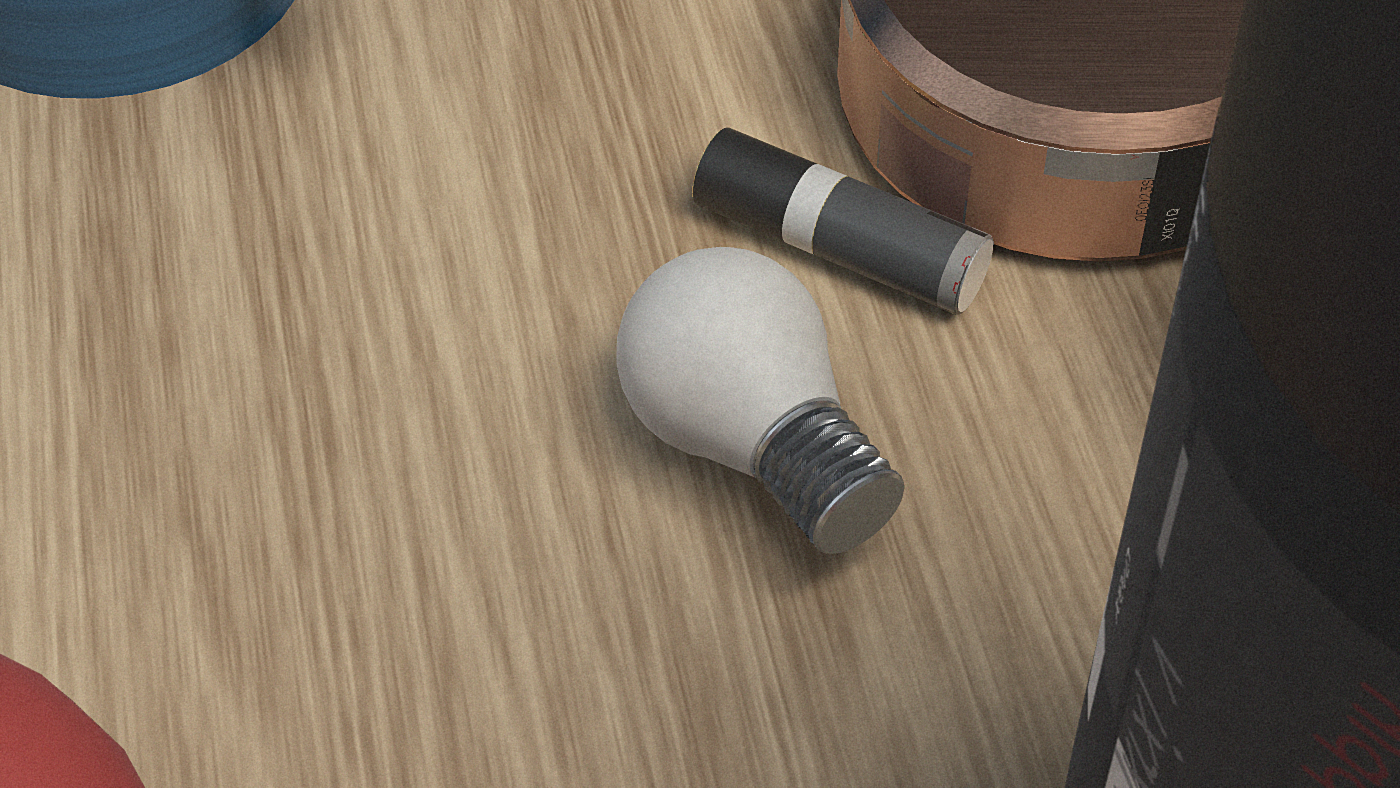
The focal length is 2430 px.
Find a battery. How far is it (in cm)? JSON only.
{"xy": [843, 220], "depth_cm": 39.9}
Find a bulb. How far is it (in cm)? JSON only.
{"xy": [753, 389], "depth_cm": 36.1}
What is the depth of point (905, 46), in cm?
39.4
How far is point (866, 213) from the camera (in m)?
0.398
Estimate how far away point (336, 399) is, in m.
0.393
